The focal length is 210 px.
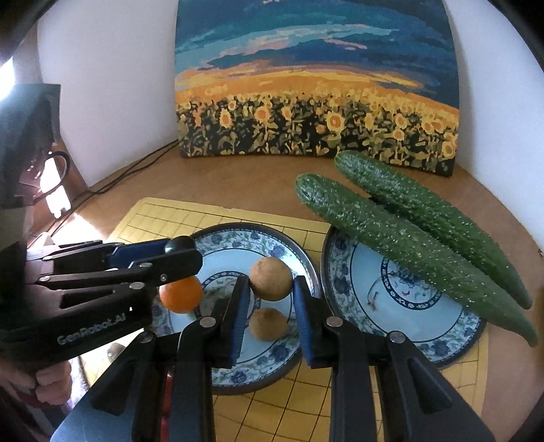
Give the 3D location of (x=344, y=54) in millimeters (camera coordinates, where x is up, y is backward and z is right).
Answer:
(251, -211, 104)

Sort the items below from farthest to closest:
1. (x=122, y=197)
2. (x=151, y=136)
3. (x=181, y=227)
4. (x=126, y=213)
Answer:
(x=151, y=136), (x=122, y=197), (x=126, y=213), (x=181, y=227)

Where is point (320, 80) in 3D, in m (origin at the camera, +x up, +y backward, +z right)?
(0.214, -0.243, 0.069)

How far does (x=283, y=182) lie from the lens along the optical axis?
270 mm

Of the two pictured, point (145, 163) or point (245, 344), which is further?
point (145, 163)

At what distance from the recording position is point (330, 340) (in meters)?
0.068

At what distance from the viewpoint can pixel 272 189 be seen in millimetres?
261

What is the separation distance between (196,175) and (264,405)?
0.310 metres

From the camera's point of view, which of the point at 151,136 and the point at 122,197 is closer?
the point at 122,197

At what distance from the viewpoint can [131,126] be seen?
350 millimetres

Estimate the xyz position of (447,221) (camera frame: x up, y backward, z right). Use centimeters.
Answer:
(0.5, -12.9, 14.6)

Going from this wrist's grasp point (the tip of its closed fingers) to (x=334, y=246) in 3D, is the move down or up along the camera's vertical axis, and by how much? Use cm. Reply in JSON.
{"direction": "up", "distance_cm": 2.1}

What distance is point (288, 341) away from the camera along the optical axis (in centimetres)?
12.9

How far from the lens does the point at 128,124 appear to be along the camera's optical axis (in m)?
0.343

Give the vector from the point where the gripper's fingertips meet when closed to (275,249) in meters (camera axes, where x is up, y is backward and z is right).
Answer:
(0.018, -0.054, 0.002)

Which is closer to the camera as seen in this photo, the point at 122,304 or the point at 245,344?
the point at 122,304

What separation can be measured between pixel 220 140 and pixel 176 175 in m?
0.095

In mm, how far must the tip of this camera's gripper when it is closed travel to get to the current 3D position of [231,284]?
54

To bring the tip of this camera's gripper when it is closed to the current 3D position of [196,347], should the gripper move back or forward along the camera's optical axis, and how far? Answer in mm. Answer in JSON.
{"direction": "back", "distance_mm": 70}

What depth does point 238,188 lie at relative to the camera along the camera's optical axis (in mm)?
271

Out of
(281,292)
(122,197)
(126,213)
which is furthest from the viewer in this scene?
(122,197)

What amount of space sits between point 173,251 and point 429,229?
0.206 meters

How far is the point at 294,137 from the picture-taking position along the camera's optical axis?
11.65 inches

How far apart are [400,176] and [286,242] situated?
0.121 metres

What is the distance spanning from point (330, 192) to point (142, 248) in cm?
15.3

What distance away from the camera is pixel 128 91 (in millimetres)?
295

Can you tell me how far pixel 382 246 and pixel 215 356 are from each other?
12.9 centimetres
